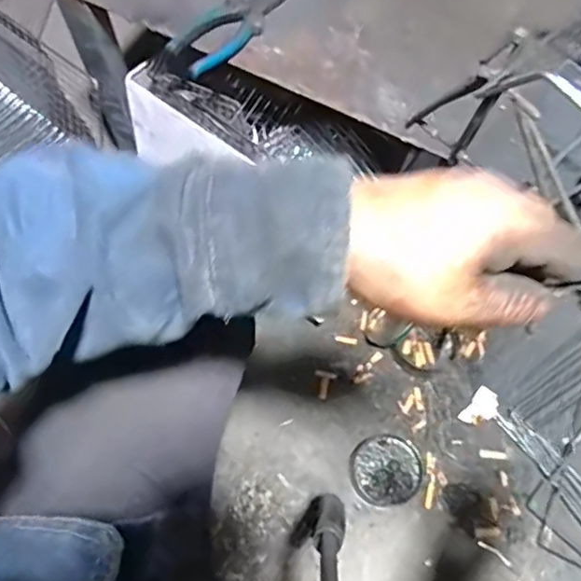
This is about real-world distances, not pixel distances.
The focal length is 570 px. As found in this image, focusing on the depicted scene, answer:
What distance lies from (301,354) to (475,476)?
0.988 ft

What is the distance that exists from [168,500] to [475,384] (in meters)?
0.559

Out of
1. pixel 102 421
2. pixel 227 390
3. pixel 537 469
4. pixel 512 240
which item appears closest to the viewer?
pixel 512 240

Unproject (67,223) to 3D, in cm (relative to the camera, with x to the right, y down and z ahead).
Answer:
(-8.9, -2.7, 22.6)

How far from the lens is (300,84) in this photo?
0.581 meters

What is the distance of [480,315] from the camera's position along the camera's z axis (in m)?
0.243

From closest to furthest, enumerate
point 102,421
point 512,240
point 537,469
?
1. point 512,240
2. point 102,421
3. point 537,469

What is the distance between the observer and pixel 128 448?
0.405m

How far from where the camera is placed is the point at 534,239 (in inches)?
9.09

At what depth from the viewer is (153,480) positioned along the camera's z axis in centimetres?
41.7

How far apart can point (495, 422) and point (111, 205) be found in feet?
2.472

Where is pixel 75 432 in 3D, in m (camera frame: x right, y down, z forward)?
(-0.149, 0.098, 0.392)

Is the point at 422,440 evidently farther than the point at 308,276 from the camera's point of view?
Yes

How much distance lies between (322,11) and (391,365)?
49.5 centimetres

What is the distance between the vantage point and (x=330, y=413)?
84.2cm

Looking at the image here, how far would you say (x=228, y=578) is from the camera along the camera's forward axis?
76.0cm

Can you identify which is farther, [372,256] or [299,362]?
[299,362]

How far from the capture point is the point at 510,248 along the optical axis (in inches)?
9.10

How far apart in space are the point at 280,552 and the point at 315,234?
0.664 m

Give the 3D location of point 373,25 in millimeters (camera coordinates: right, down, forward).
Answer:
(91, -291, 623)

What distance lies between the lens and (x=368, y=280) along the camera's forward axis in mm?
236

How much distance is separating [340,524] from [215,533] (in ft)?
0.932

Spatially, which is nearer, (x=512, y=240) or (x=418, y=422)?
(x=512, y=240)
